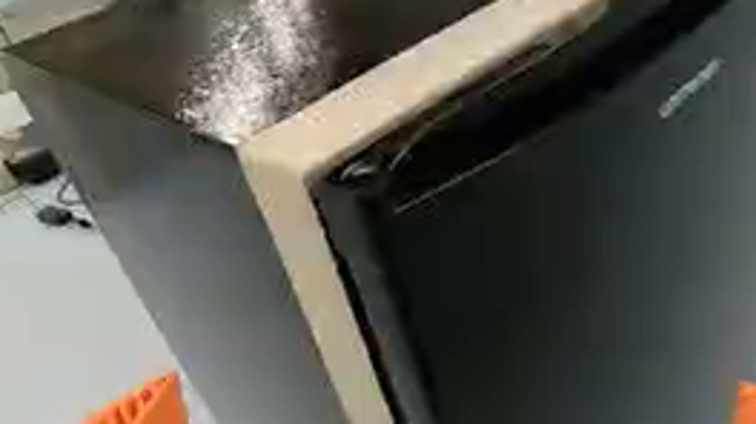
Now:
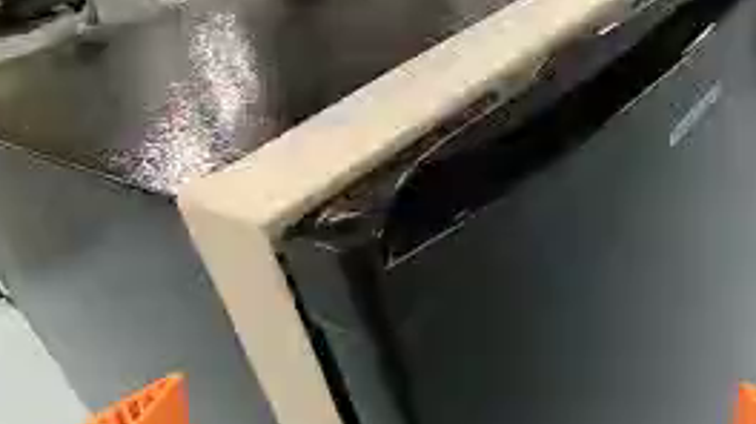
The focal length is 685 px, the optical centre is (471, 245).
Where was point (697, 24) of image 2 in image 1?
[705, 3]
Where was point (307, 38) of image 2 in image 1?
[356, 4]
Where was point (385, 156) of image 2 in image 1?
[408, 117]
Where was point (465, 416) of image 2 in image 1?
[458, 335]
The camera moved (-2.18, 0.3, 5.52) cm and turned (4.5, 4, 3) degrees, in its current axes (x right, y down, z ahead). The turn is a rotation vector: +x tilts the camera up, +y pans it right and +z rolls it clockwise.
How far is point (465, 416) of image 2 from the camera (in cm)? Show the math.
Match in image 1: (458, 335)
Lens distortion: small
With the camera's turn undone = (458, 335) rotated by (-4.5, -4, -3) degrees = (416, 393)
Disparity in x = 416 − 465 = -49 px
Pixels from centre = 416 − 471 = -55 px
Depth = (focal length × move right − pixels from centre × move ahead) ÷ disparity = (685 × (-2.18) − (-55) × 5.52) ÷ (-49) = (-1493.3 − (-303.6)) ÷ (-49) = -1189.7 ÷ (-49) = 24.3 cm
